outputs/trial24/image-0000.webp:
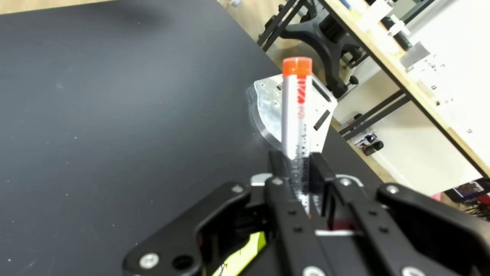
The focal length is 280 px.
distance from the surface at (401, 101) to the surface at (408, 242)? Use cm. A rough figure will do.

167 centimeters.

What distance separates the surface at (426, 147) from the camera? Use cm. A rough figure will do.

201 centimeters.

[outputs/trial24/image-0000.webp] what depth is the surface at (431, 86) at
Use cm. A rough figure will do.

145 centimeters.

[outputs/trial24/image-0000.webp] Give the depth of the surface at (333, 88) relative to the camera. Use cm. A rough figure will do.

221 centimeters.

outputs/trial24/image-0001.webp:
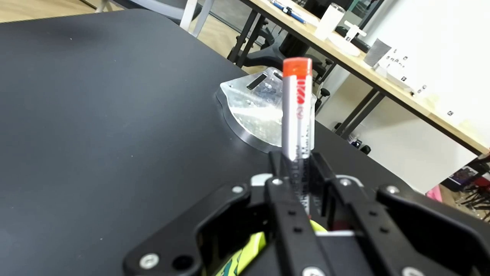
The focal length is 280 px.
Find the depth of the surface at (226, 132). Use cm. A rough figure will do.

42 centimeters.

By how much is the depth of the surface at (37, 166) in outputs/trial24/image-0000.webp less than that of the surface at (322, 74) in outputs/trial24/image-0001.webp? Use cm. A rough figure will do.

251 centimeters.

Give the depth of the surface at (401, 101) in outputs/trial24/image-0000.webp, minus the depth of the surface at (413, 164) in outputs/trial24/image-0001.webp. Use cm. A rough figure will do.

-53 centimeters.

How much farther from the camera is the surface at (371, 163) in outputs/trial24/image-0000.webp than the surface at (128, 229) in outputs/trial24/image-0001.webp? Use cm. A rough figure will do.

200 centimeters.

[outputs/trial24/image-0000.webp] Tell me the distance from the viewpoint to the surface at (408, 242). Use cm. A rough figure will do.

8 centimeters.

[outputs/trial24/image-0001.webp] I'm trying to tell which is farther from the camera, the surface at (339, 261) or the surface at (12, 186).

The surface at (12, 186).

